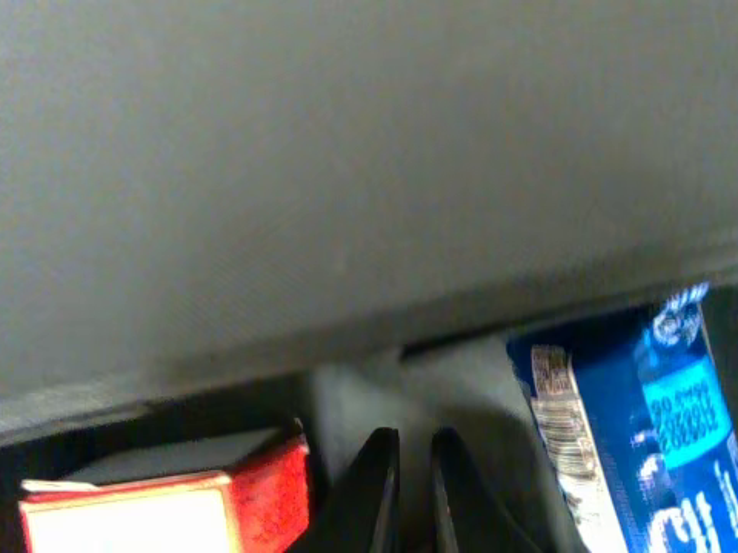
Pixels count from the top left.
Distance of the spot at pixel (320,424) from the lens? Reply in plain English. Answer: Looking through the camera, the spot at pixel (320,424) is about 5.6 in away.
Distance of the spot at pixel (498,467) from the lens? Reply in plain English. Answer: Looking through the camera, the spot at pixel (498,467) is about 5.2 in away.
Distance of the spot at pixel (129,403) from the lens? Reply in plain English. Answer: Looking through the camera, the spot at pixel (129,403) is about 2.9 in away.
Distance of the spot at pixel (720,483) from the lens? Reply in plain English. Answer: Looking through the camera, the spot at pixel (720,483) is about 3.4 in away.
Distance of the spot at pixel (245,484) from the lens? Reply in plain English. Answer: Looking through the camera, the spot at pixel (245,484) is about 4.1 in away.
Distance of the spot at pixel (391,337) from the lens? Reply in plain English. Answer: Looking through the camera, the spot at pixel (391,337) is about 2.7 in away.
